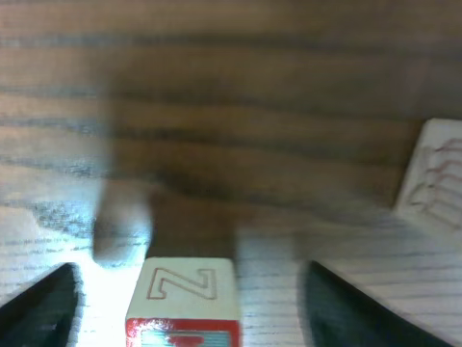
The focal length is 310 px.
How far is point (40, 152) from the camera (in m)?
0.100
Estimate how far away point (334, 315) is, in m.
0.075
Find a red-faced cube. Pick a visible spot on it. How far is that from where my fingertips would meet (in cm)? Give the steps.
Where the fingertips would meet: pixel (185, 286), depth ≈ 9.5 cm
Red-faced cube: pixel (183, 314), depth ≈ 7.9 cm
Ahead = object depth - fingertip depth = 7.9 - 9.5 = -1.6 cm
Right of the fingertips ≈ 0.0 cm
Down from the fingertips ≈ 0.1 cm
Straight-line distance = √(ahead² + right² + down²) = √((-1.6)² + 0.0² + 0.1²) = 1.6 cm
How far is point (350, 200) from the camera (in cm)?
9.9
